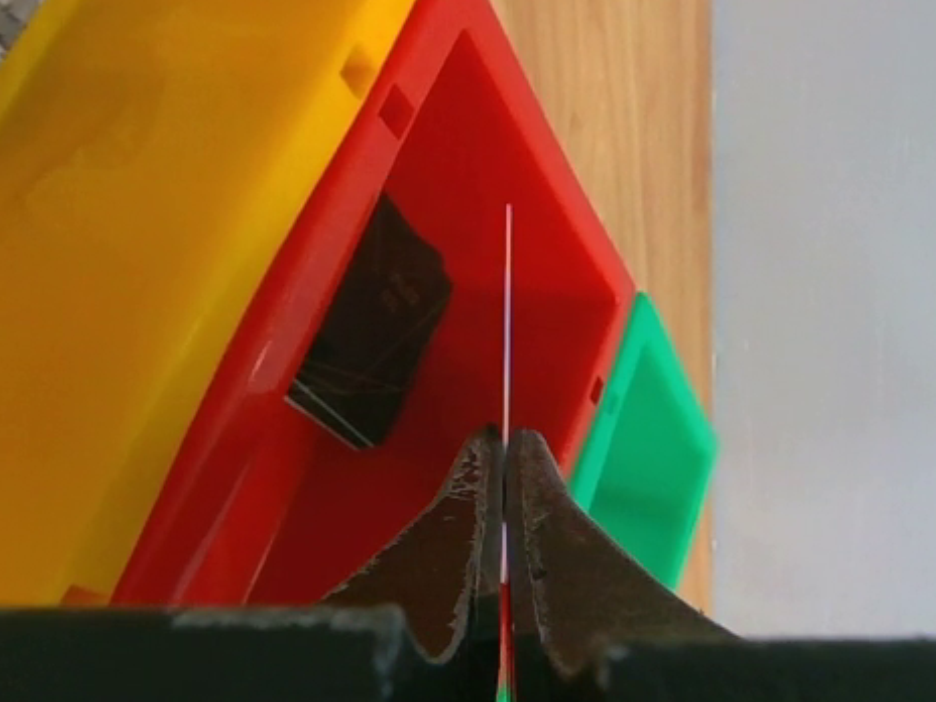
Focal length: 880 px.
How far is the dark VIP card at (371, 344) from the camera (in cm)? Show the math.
Actual span ≈ 5.8 cm
Opposite edges: (331, 430), (421, 239)
Span in the image = sqrt((421 - 331)^2 + (430 - 239)^2) = 211 px
Distance = focal length * actual span / span in the image = 880 * 5.8 / 211 = 24.2 cm
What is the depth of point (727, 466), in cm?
62.2
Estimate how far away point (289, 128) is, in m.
0.130
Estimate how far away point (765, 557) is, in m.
0.639
